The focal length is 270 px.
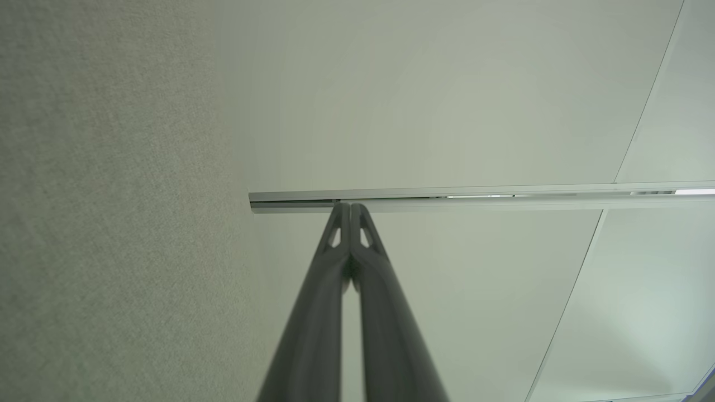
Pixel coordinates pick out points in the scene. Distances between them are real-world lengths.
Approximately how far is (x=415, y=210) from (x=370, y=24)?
1.549 ft

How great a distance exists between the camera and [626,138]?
65.7cm

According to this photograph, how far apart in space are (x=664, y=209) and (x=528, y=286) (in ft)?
1.391

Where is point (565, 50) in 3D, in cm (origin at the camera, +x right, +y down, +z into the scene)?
(46.4, -31.5, 59.4)

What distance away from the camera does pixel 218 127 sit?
32.9cm

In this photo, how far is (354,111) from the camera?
65.9 centimetres

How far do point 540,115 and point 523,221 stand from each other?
297 mm

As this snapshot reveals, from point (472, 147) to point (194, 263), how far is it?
2.119 ft

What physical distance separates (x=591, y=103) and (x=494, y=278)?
1.766 ft

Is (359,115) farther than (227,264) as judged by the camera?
Yes

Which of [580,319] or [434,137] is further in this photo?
[580,319]

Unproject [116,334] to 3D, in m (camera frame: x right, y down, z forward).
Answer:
(-0.157, 0.093, 0.172)

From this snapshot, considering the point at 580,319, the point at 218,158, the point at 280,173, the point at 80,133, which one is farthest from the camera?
the point at 580,319

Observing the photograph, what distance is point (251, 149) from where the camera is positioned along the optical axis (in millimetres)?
696

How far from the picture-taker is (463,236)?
2.618 ft

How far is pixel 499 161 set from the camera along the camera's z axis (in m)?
0.702

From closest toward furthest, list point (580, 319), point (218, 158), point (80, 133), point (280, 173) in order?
point (80, 133), point (218, 158), point (280, 173), point (580, 319)

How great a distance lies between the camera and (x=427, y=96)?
2.107ft

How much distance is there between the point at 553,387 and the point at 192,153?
1.400m

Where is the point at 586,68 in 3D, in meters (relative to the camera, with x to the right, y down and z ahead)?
(0.525, -0.281, 0.607)

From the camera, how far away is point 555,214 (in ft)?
2.495

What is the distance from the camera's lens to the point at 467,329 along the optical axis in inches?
36.49

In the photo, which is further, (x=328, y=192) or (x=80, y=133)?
(x=328, y=192)
